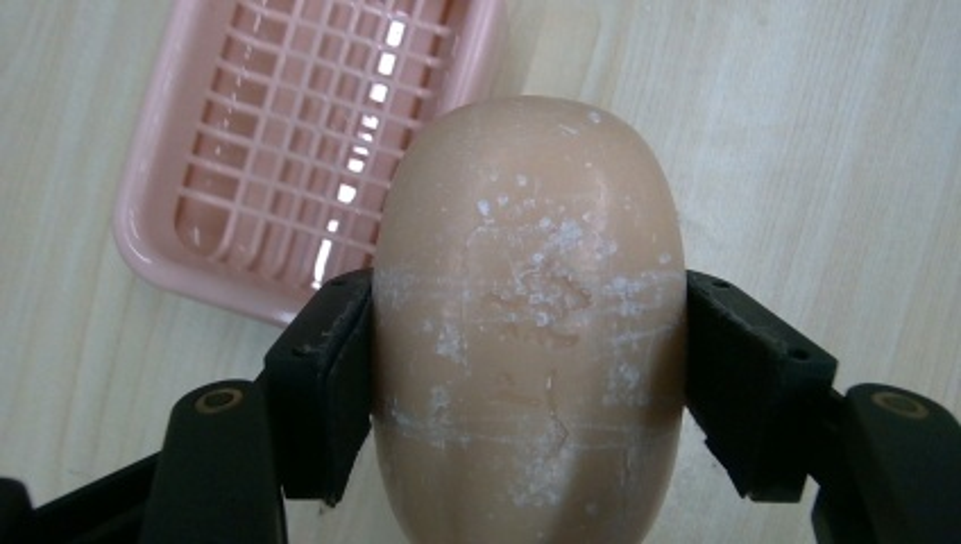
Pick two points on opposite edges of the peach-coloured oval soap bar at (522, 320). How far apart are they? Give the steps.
Physical size ≈ 5.2 cm
Edges: (377, 320), (683, 320)
Size in pixels = 683 − 377 = 306 px
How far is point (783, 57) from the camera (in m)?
0.16
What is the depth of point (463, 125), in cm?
8.3
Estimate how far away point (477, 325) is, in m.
0.07
